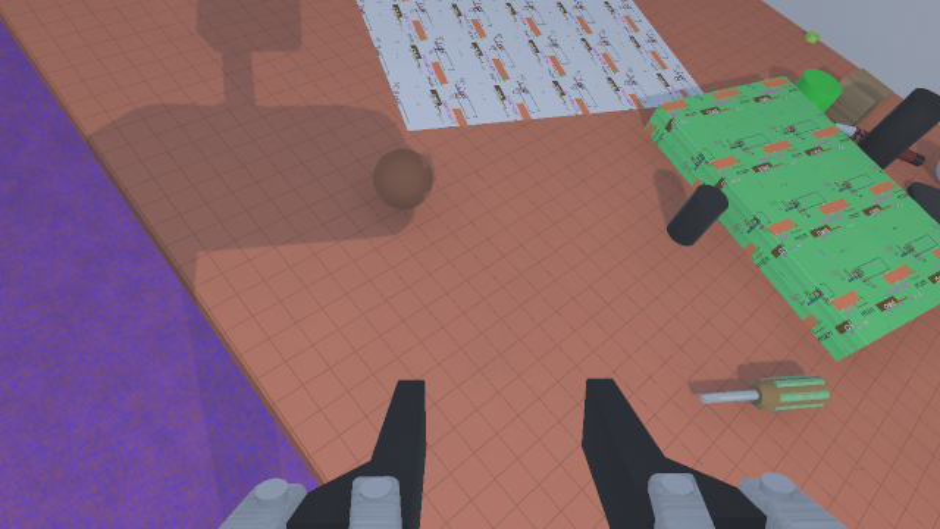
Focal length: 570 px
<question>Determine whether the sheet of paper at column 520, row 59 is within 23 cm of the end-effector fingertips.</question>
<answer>no</answer>
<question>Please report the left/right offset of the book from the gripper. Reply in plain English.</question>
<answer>25.7 cm to the right, roughly.</answer>
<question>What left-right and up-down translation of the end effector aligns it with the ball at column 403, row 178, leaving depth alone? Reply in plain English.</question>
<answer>Jog 4.4 cm to the left and 0.9 cm up.</answer>
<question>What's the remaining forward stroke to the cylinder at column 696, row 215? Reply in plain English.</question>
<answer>The cylinder at column 696, row 215 is 28.0 cm ahead.</answer>
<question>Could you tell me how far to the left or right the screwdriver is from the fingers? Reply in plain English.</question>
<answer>Should be 18.6 cm to the right.</answer>
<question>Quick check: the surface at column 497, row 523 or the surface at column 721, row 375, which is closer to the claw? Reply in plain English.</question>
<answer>That would be the surface at column 497, row 523.</answer>
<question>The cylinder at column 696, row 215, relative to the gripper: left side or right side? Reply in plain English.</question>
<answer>Pretty sure it's right.</answer>
